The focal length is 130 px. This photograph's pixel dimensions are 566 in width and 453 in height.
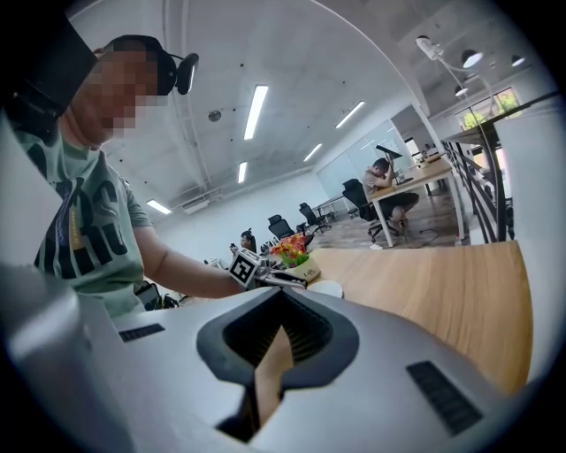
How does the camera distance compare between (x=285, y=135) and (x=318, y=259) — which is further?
(x=285, y=135)

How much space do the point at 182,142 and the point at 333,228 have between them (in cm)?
439.9

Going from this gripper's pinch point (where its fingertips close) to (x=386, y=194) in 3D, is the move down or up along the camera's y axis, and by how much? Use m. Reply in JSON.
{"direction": "up", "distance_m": 0.400}

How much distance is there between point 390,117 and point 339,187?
10.691ft

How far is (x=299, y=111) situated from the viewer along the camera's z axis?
3.23 m

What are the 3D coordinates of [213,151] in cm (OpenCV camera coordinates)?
(-200.3, -204.0, 326.2)

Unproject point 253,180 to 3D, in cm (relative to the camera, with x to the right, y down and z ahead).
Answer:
(-126.2, -174.7, 523.2)

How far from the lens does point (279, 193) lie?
18.824ft

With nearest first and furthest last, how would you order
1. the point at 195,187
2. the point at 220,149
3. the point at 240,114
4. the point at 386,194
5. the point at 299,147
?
the point at 386,194 < the point at 240,114 < the point at 220,149 < the point at 195,187 < the point at 299,147

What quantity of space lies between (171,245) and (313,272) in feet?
18.98

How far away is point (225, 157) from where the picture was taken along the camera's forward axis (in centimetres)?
380.4

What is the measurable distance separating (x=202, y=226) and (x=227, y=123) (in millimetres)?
3692

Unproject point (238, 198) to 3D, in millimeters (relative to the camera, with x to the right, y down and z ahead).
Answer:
(-1872, -1024, 5227)

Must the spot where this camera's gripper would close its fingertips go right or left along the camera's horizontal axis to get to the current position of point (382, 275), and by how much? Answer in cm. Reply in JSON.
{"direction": "right", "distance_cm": 28.3}

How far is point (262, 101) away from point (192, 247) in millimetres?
5026

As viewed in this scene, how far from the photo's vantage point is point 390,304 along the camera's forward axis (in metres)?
0.22

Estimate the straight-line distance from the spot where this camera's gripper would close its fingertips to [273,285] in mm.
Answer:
203

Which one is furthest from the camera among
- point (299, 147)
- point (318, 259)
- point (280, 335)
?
point (299, 147)

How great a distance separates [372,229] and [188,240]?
5708mm

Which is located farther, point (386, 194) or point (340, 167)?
point (340, 167)

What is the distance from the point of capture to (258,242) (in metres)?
5.19

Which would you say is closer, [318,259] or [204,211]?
[318,259]

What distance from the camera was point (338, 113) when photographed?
3955 mm

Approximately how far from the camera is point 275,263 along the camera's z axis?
3281 mm

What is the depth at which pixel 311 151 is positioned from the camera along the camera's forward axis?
16.076 feet

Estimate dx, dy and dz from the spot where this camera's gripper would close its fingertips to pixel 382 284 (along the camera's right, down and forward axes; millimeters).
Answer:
(263, 105, 179)

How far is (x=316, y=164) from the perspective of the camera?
19.353ft
